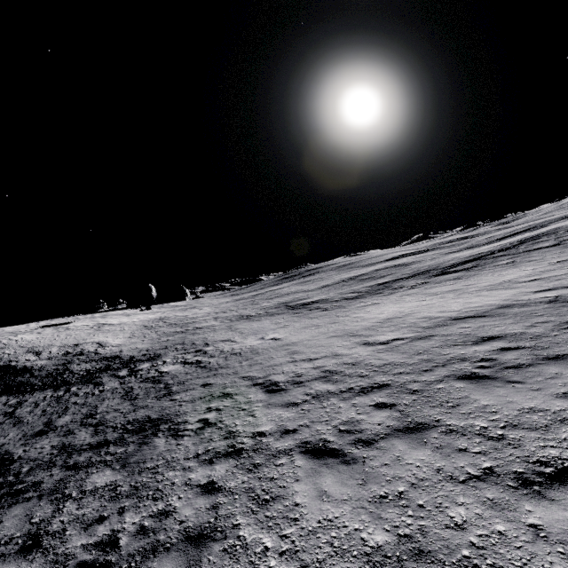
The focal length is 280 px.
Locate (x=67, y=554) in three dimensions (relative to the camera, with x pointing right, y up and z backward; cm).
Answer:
(-384, -478, -502)

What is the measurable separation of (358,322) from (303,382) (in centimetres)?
773

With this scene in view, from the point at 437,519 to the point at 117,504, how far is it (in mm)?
6183

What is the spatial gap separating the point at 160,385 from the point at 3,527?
25.9 feet

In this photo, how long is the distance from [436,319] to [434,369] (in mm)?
5670

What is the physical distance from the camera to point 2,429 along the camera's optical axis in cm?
1405

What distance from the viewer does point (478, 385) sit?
6418 millimetres

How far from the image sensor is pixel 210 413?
30.5 ft

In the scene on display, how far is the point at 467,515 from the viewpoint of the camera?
11.8 ft

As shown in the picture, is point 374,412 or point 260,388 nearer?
point 374,412

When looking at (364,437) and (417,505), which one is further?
(364,437)

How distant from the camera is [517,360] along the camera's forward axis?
7039mm

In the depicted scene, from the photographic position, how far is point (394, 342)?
11.1 m

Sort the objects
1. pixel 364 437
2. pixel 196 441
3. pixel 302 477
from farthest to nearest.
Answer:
1. pixel 196 441
2. pixel 364 437
3. pixel 302 477

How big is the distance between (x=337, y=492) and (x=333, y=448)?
1.13 metres

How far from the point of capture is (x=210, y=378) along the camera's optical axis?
13.2 meters

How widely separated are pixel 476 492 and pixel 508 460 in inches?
32.6

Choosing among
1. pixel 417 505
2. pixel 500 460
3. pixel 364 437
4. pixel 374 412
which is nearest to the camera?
pixel 417 505

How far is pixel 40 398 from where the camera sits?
17609mm

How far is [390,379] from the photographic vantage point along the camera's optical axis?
314 inches

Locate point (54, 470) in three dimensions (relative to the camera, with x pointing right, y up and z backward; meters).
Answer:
(-6.94, -5.65, -8.59)

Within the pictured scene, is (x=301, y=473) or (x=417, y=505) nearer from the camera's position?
(x=417, y=505)

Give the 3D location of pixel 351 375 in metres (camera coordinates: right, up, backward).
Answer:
(2.12, -2.91, -8.98)
